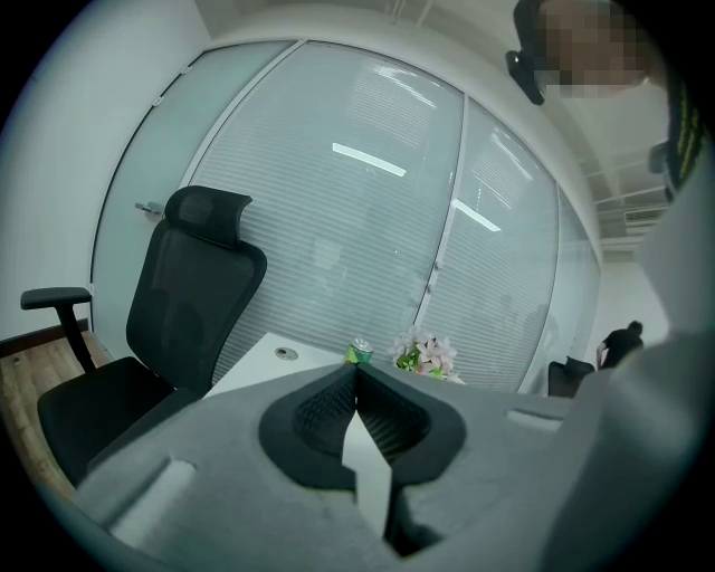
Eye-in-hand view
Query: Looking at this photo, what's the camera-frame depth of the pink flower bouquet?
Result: about 37.0 centimetres
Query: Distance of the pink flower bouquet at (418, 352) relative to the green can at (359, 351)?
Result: about 14.3 centimetres
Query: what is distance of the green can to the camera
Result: about 39.9 centimetres
